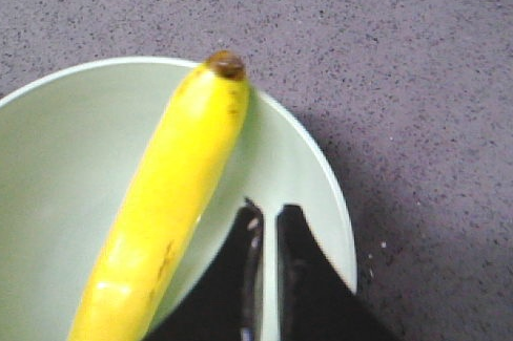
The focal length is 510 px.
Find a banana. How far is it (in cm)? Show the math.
Location: (191, 144)
Edges: (124, 197), (193, 229)
Size in pixels = sqrt((193 - 124)**2 + (229 - 197)**2) = 76 px
Real size ~ 3.6 cm
Distance from the camera = focal length * real size / size in pixels = 510 * 3.6 / 76 = 24.2 cm
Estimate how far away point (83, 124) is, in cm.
27.2
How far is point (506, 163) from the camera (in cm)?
32.3
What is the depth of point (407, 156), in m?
0.326
